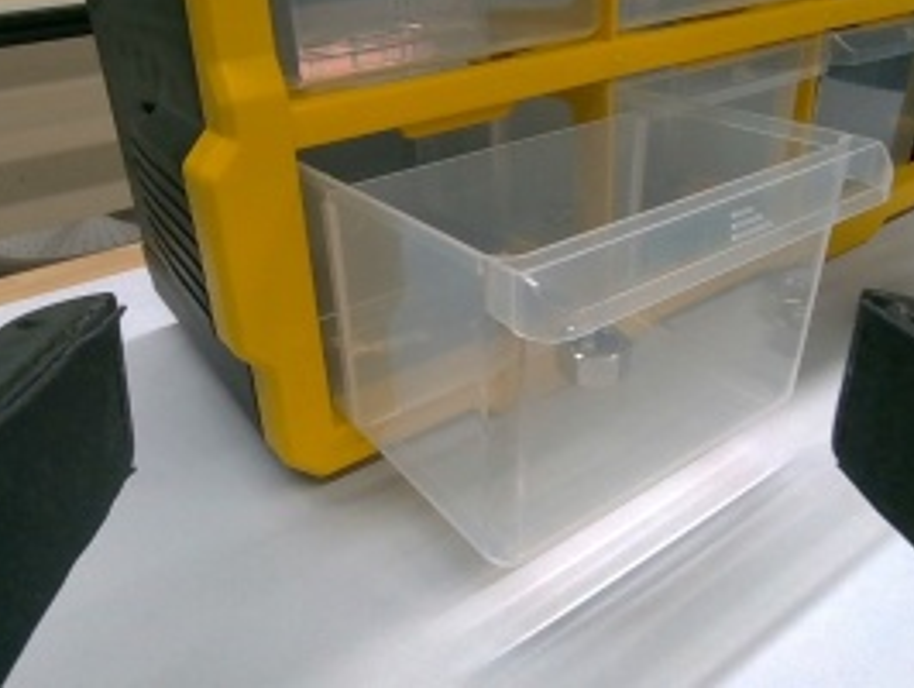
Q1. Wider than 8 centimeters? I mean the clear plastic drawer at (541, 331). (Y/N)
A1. Y

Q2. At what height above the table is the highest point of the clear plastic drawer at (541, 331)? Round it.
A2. 10 centimeters

